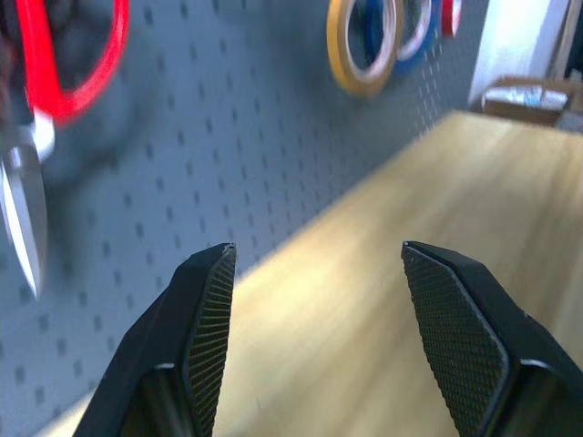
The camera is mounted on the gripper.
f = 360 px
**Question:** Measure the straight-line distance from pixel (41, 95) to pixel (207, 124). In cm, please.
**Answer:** about 10.8 cm

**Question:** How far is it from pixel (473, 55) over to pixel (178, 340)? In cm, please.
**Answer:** about 65.8 cm

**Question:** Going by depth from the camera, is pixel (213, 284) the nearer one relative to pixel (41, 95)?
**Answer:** yes

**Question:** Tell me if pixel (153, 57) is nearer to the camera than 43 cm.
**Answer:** yes

